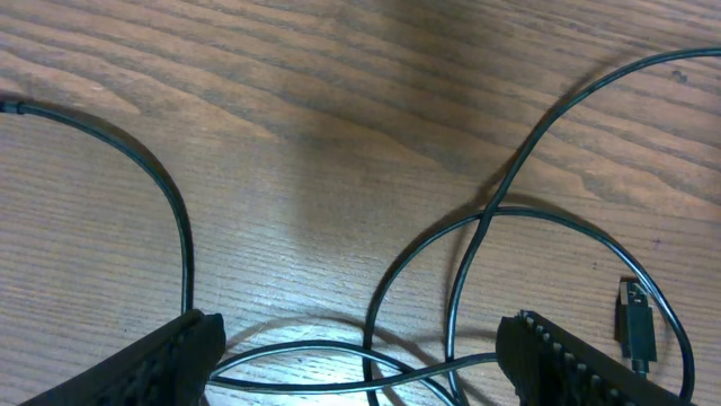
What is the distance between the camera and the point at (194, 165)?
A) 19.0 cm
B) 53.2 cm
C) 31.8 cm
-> A) 19.0 cm
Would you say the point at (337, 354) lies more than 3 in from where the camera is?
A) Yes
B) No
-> A) Yes
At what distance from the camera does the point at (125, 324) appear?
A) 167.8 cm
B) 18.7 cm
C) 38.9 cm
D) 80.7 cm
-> B) 18.7 cm
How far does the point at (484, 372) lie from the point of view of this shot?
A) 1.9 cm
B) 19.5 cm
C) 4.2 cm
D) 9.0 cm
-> B) 19.5 cm
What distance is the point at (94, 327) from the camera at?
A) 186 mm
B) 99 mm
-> A) 186 mm
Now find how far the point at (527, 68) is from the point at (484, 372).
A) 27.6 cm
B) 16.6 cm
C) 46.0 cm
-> B) 16.6 cm
